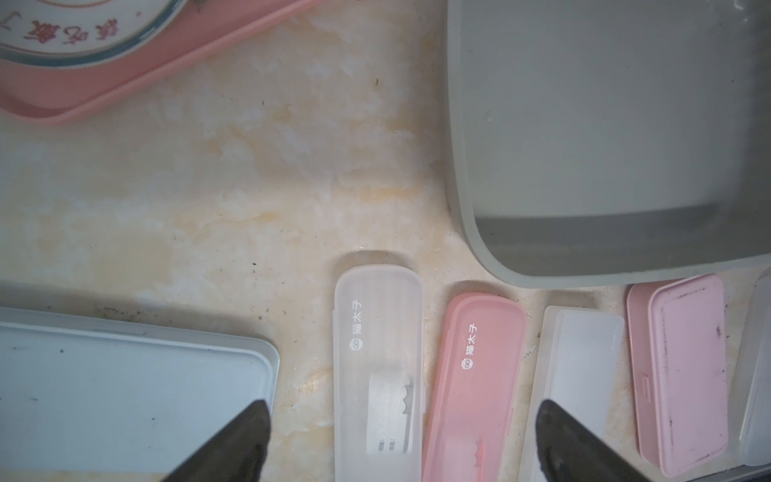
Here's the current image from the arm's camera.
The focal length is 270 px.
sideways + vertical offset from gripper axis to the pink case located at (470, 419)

Right 7.2 cm / down 15.7 cm

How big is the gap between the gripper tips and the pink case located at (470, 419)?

Around 19.9 cm

